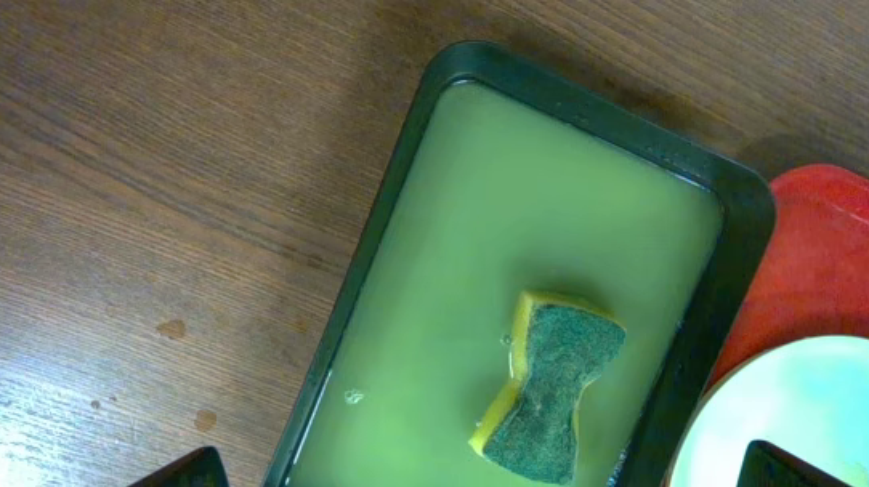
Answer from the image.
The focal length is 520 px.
The horizontal direction the yellow-green sponge @ (x=553, y=390) must move in the image to reach the dark green tray @ (x=406, y=257) is left.
Sliding the yellow-green sponge @ (x=553, y=390) over to the dark green tray @ (x=406, y=257) would move it in the image in this vertical direction: up.
